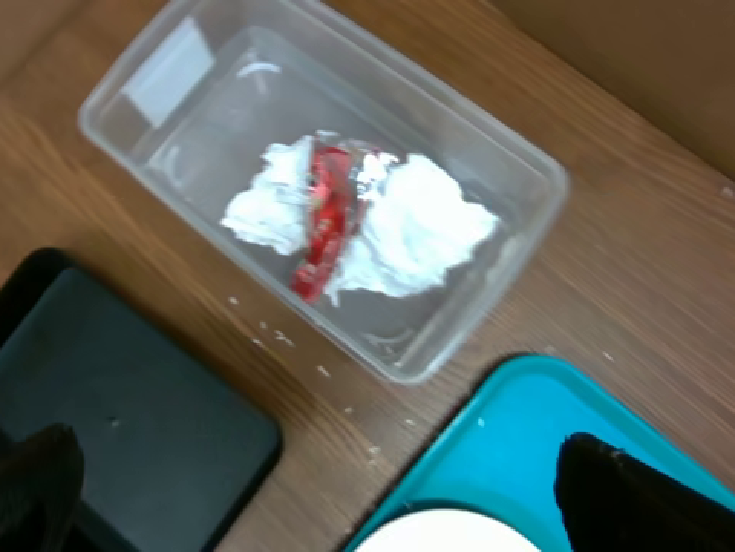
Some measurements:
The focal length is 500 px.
the black tray near (91, 399) observed depth	409 millimeters
the spot at pixel (395, 164) distance to camera	407 millimeters
distance between the black tray near (91, 399) and the red wrapper near (322, 227)	250 millimeters
